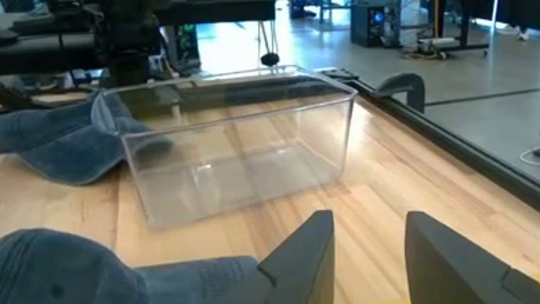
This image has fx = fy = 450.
Of the spot at (326, 18) and the spot at (453, 68), the one with the larger depth is the spot at (326, 18).
The distance between the lens and the spot at (369, 28) is 4.7 metres.
How much farther the spot at (240, 145) is than the spot at (305, 281) from the camera: 0.4 metres.
Of the spot at (515, 2) and the spot at (218, 238), the one with the larger depth is the spot at (515, 2).
